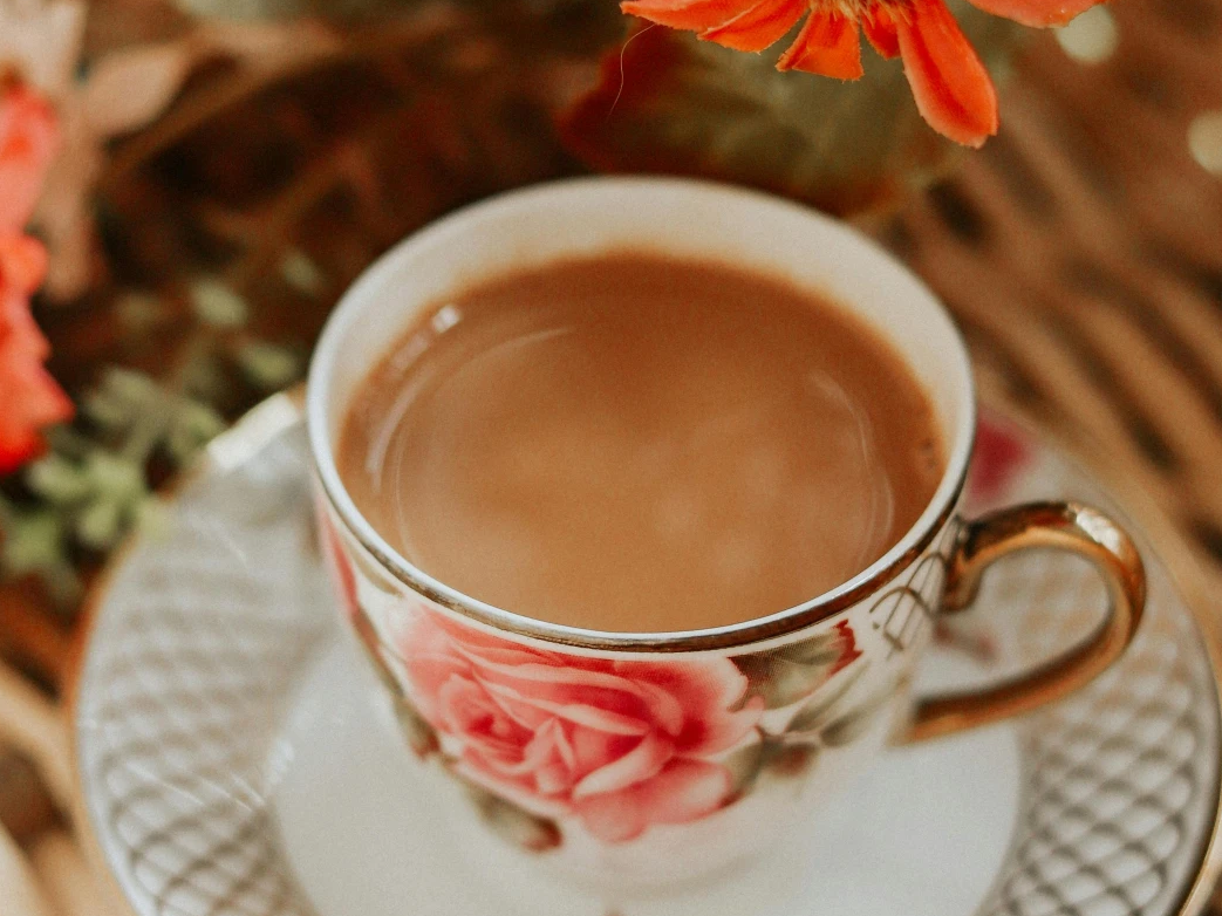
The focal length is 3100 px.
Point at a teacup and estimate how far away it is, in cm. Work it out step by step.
Position in the image: (721, 691)
Opposite edges: (315, 353), (951, 732)
Size in the image = √((951 - 315)² + (732 - 353)²) = 740 px
Real size ≈ 8.9 cm
Distance = focal length × real size / size in the image = 3100 × 8.9 / 740 = 37.3 cm
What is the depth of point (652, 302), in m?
0.413
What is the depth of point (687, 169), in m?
0.413
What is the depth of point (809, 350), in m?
0.405
